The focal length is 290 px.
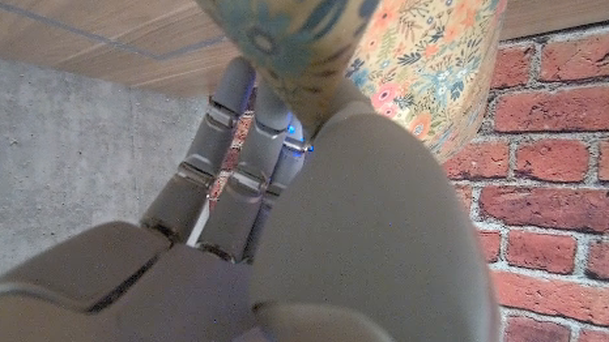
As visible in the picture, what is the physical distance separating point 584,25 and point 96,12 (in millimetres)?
674

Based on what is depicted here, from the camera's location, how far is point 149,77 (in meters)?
0.629

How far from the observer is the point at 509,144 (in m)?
0.504

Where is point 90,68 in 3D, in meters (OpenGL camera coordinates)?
(-0.422, 0.185, -0.560)

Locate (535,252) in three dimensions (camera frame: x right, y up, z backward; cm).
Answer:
(37.1, -12.4, -48.9)

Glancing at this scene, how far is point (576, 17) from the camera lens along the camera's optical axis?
1.443 ft

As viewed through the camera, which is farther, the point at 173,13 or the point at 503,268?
the point at 503,268

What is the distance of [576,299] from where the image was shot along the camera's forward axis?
0.467 meters

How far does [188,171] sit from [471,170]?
20.98 inches

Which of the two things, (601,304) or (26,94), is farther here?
(26,94)

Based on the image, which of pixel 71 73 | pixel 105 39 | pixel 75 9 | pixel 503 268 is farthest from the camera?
pixel 71 73

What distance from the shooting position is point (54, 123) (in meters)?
0.560

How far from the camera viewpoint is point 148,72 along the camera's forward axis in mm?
594

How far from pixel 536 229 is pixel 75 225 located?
0.863 metres

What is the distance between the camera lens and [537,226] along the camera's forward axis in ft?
1.600

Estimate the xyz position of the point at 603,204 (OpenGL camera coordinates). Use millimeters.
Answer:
(433, -47, -453)

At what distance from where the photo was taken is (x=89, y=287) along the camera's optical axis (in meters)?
0.056

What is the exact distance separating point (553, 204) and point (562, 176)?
4.0 cm

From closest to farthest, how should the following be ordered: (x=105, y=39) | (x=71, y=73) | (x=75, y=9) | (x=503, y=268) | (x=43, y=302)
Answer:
(x=43, y=302), (x=75, y=9), (x=105, y=39), (x=503, y=268), (x=71, y=73)

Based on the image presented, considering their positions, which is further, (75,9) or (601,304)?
(601,304)

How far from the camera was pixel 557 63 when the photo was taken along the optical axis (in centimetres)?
47.7

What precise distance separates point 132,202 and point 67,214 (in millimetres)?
140

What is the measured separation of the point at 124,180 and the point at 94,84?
208 millimetres
